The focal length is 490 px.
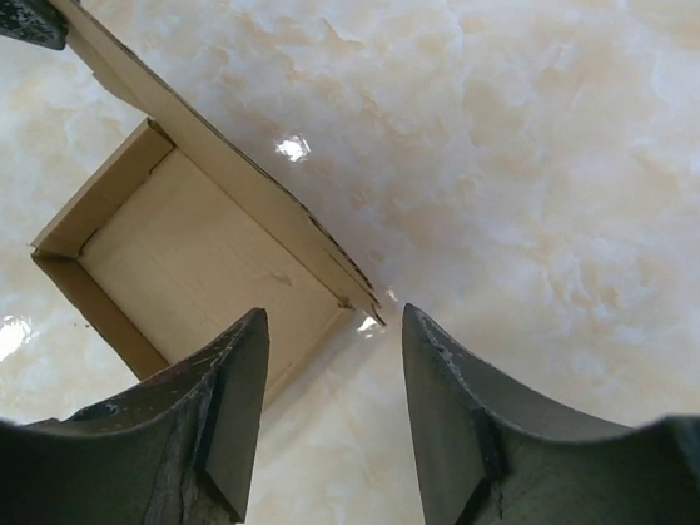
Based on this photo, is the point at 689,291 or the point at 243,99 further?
the point at 243,99

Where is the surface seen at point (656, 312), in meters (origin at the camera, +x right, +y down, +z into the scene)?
(0.127, 0.021, 0.203)

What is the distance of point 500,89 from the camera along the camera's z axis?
229 millimetres

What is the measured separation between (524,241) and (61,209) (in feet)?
0.716

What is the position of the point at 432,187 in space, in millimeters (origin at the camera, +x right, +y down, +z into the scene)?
(38, -35, 227)

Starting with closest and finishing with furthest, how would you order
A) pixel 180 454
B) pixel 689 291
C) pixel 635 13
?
pixel 180 454
pixel 689 291
pixel 635 13

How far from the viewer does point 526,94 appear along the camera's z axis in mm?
226

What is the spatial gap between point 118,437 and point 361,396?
17.2 cm

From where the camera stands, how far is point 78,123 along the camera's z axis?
0.868ft

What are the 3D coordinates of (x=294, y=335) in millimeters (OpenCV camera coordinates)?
(-25, 33, 226)

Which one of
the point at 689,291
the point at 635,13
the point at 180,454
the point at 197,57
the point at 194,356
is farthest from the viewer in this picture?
the point at 197,57

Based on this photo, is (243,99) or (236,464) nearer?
(236,464)

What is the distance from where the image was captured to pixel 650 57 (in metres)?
0.219

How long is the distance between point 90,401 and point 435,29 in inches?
9.77

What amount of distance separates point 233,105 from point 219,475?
0.203m

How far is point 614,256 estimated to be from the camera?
209mm

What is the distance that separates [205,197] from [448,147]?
0.121 metres

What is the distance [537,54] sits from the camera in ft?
0.749

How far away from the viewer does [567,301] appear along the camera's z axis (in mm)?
209

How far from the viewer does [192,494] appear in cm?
7.5

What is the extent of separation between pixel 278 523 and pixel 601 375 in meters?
0.151

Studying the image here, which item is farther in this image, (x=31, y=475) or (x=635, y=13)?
(x=635, y=13)

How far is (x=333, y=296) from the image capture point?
0.743ft
